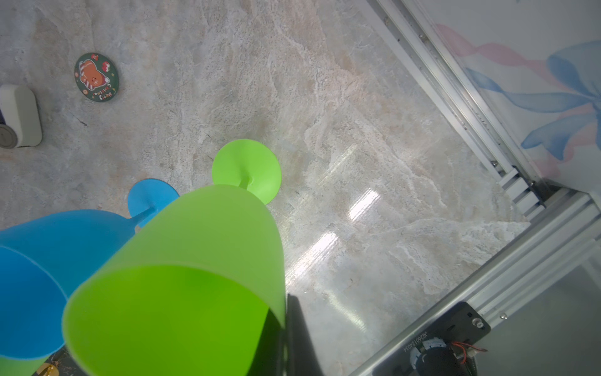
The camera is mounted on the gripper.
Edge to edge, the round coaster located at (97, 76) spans 5.0 centimetres.
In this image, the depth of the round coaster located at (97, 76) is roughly 24.2 centimetres.
